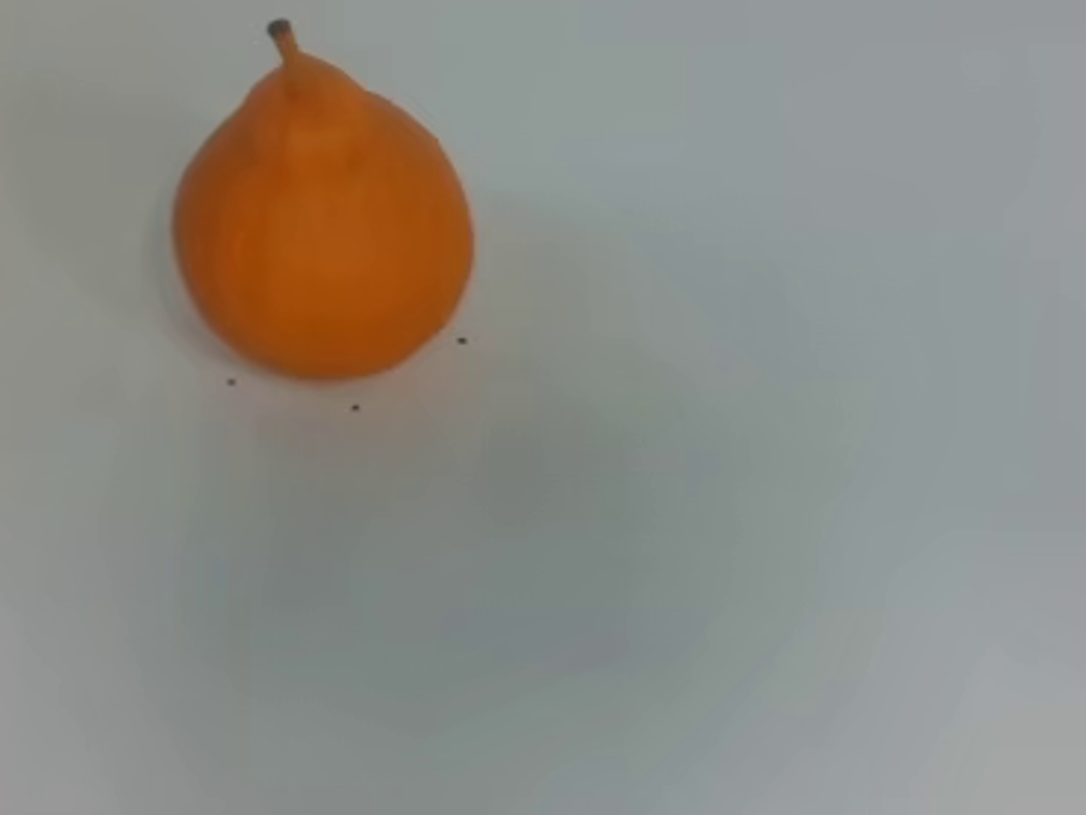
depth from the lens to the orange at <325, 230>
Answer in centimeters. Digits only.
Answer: 45
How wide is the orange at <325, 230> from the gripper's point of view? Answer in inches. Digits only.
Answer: 3
